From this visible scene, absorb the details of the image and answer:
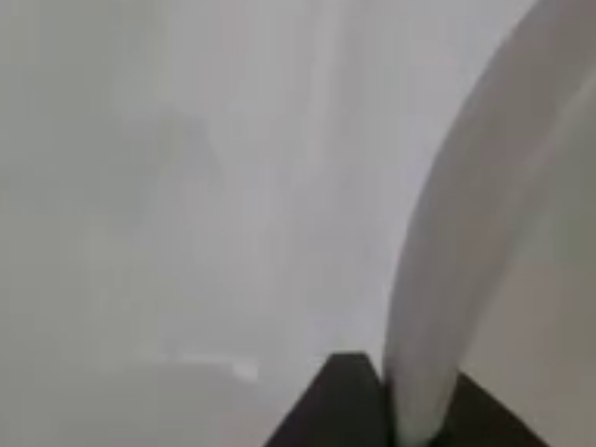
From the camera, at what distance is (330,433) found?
0.084 metres

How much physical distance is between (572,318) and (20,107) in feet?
0.953

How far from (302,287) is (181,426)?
0.071 meters

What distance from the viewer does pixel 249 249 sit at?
0.382 meters

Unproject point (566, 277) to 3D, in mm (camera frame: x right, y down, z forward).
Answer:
(32, 6, 120)

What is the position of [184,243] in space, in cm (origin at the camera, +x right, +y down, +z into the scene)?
(-4.3, 0.8, 37.5)

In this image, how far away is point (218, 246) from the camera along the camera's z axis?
0.379m

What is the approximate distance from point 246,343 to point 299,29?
135mm

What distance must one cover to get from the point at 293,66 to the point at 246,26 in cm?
2.5

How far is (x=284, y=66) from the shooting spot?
0.411 meters

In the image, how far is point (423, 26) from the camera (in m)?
0.439

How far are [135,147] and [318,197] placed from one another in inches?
2.93

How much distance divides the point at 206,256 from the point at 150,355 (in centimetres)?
4.4

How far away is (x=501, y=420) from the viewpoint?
87 mm

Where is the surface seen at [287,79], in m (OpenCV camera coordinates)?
(-0.005, -0.059, 0.410)

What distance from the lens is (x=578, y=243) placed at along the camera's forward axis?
4.66 inches

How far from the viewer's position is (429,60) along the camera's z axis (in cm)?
43.3

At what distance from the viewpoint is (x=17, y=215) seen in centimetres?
35.9
